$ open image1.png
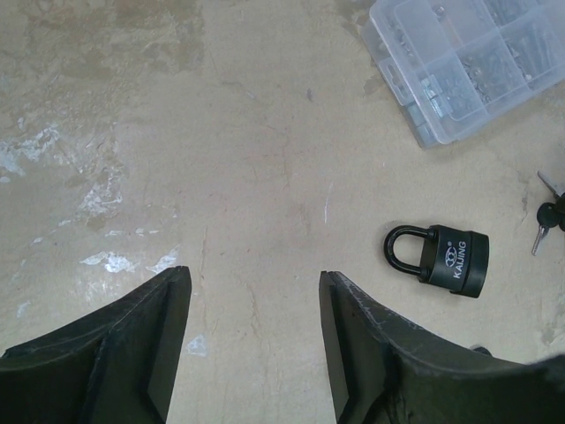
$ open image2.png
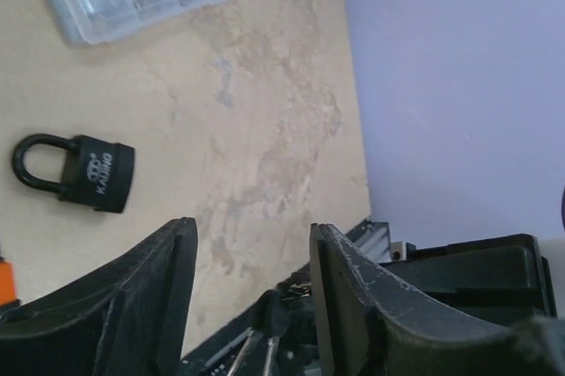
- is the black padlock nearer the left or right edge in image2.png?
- Left.
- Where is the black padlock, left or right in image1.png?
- Right.
